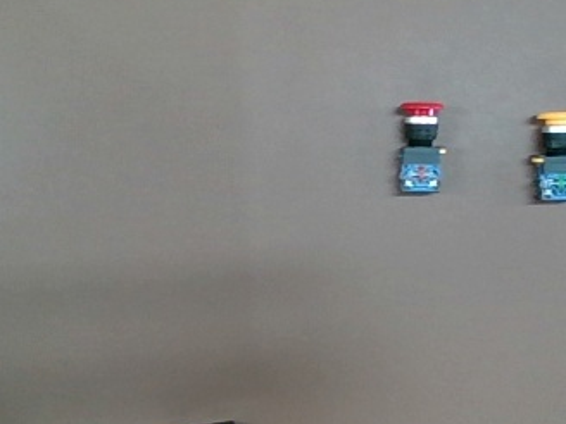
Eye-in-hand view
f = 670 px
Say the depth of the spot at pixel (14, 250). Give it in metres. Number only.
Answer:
0.643
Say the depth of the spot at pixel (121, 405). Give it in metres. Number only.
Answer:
0.642
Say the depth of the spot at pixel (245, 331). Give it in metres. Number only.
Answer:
0.625
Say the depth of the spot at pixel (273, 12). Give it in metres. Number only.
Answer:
0.605
